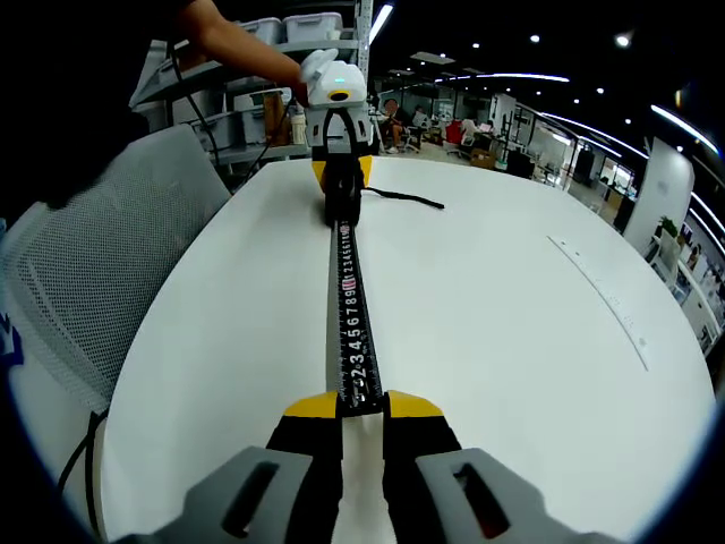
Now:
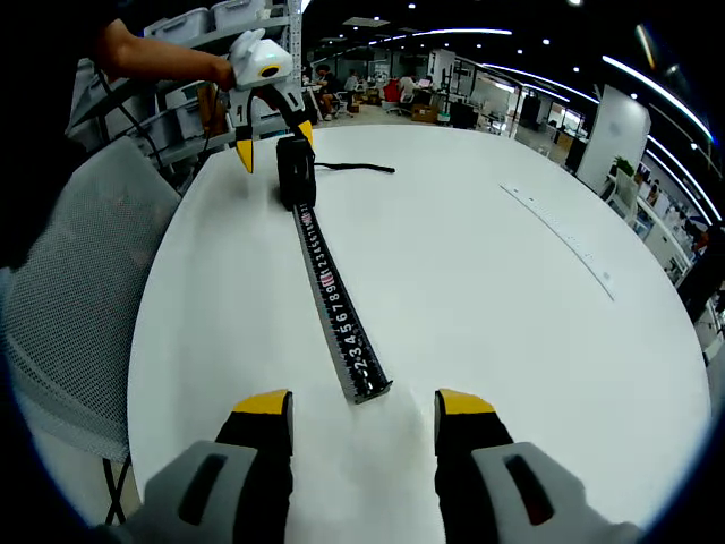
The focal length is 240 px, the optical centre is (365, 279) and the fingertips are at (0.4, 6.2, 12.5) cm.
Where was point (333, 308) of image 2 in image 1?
[346, 312]
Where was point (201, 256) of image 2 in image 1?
[236, 255]
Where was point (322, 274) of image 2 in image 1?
[345, 279]
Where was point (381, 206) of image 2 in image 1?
[423, 239]
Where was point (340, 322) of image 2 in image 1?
[349, 326]
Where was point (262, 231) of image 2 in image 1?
[299, 243]
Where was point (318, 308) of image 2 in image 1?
[329, 310]
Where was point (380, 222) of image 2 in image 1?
[419, 255]
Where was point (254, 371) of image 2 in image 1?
[258, 369]
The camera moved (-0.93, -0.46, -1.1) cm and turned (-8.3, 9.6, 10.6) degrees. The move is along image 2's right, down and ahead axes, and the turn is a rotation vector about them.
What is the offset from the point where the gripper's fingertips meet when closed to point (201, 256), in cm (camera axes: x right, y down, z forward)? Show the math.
In image 1: (236, 255)
Lens distortion: too large to triangulate
Depth: about 22.9 cm
Right of the camera: about -19.0 cm
Down from the camera: about -2.7 cm
From the fingertips = (right, down, depth) - fingertips = (-19.0, -2.7, 22.9) - (0.4, 6.2, 12.5) = (-19.4, -8.9, 10.4) cm
Between the fingers? no
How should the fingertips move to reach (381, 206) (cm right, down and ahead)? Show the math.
In image 1: (423, 239)
Lens distortion: small
With the camera's turn undone = (423, 239) rotated by (8.3, -9.6, -10.6) degrees = (372, 197)
Shift in x = 372 - 381 = -9 px, too small to triangulate
Depth: about 29.6 cm
Right of the camera: about 2.0 cm
Down from the camera: about -9.3 cm
From the fingertips = (right, down, depth) - fingertips = (2.0, -9.3, 29.6) - (0.4, 6.2, 12.5) = (1.6, -15.5, 17.1) cm
Between the fingers? no
